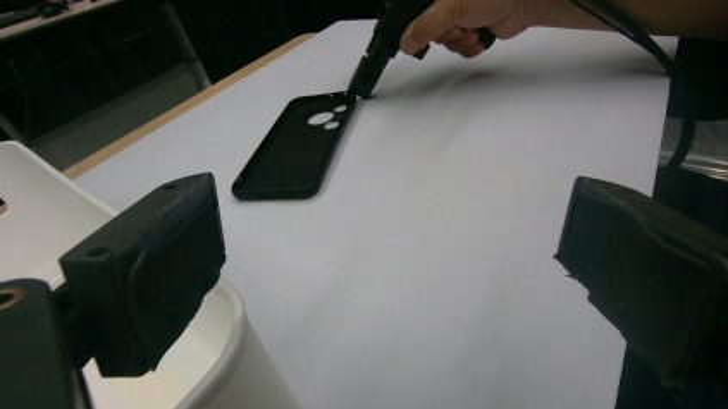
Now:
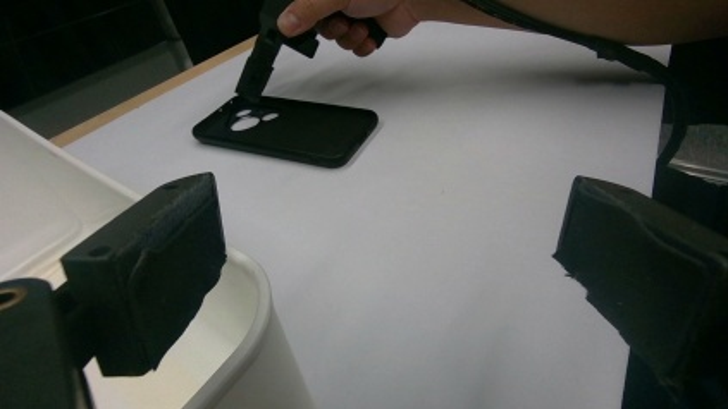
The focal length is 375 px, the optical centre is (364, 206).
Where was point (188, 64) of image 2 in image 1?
[206, 83]
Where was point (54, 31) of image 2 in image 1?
[82, 60]
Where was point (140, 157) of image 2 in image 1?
[154, 179]
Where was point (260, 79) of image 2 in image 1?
moved
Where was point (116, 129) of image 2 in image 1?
[133, 153]
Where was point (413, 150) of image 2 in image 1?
[412, 163]
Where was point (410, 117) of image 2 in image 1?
[410, 130]
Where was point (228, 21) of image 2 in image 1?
[243, 39]
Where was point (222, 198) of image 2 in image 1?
[229, 217]
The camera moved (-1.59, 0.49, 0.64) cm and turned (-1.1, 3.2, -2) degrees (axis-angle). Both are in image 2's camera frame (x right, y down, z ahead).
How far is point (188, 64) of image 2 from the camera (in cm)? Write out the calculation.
Match in image 1: (206, 83)
Lens distortion: small
With the camera's turn undone = (206, 83) rotated by (1.1, -3.2, 2) degrees = (184, 66)
Shift in x = 184 - 188 = -4 px, too small to triangulate
Estimated depth ≈ 171.1 cm
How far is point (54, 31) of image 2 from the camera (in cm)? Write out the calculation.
Match in image 1: (82, 60)
Lens distortion: small
With the camera's turn undone = (82, 60) rotated by (1.1, -3.2, 2) degrees = (51, 34)
Shift in x = 51 - 54 = -3 px, too small to triangulate
Estimated depth ≈ 148.7 cm
